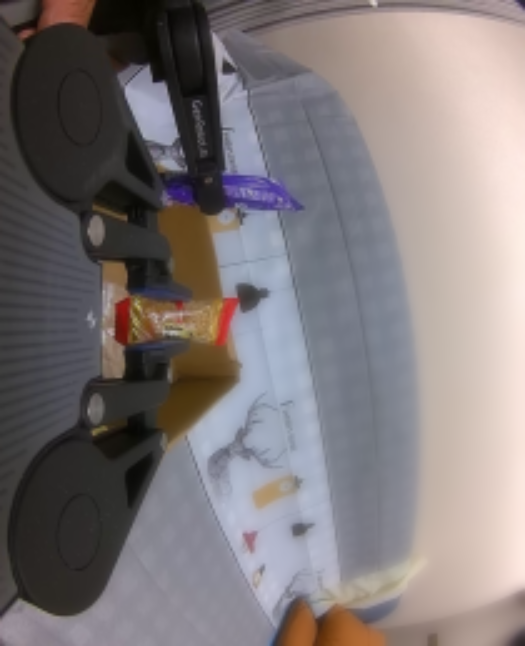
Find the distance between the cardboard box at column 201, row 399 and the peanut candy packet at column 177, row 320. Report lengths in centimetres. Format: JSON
{"value_cm": 25.2}
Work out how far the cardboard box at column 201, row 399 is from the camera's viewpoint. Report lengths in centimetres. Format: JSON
{"value_cm": 35.7}
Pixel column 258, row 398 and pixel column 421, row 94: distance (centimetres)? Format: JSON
{"value_cm": 101.6}
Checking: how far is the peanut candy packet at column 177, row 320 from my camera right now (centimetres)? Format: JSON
{"value_cm": 12.6}
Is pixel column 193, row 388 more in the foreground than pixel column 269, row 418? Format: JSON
{"value": true}
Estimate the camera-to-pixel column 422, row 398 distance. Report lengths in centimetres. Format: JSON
{"value_cm": 76.0}
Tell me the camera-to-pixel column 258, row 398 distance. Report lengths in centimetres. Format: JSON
{"value_cm": 61.7}
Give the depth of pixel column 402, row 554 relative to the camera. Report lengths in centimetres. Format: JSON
{"value_cm": 69.3}
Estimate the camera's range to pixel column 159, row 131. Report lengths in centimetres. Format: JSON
{"value_cm": 50.6}
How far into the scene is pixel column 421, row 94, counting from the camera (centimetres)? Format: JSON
{"value_cm": 63.6}
